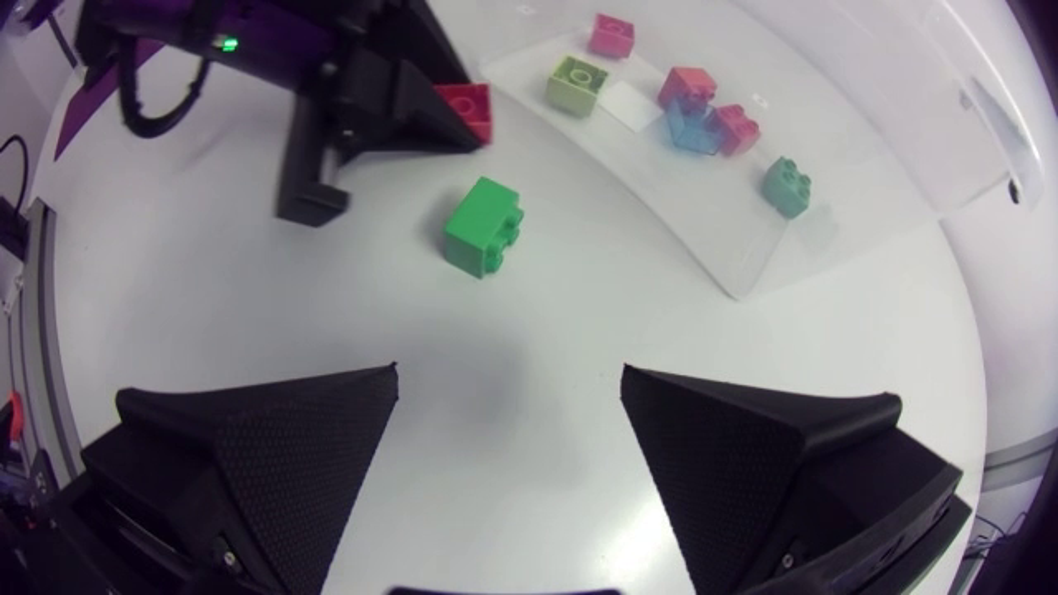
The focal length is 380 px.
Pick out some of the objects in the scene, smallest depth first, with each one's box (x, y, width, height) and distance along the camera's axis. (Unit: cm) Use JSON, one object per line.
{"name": "teal toy brick", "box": [445, 177, 79, 101], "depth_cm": 14.8}
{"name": "red toy brick", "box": [435, 84, 58, 60], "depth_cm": 18.9}
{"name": "green toy brick", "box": [546, 56, 62, 61], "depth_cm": 19.9}

